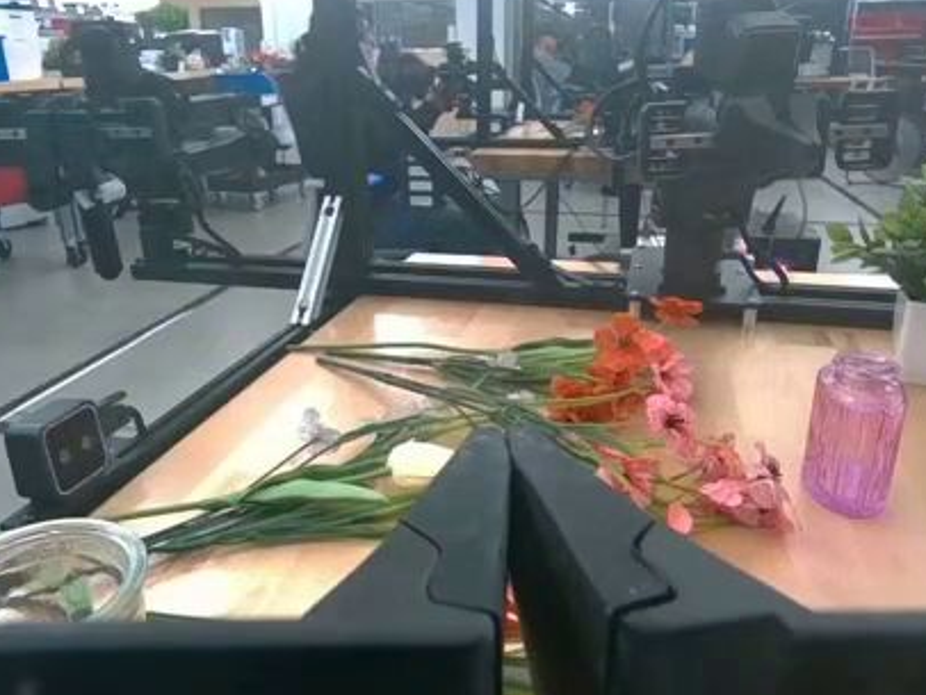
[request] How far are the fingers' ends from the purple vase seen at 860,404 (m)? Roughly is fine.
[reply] 0.36 metres
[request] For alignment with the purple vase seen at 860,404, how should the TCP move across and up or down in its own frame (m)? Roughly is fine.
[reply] right: 0.21 metres, down: 0.12 metres
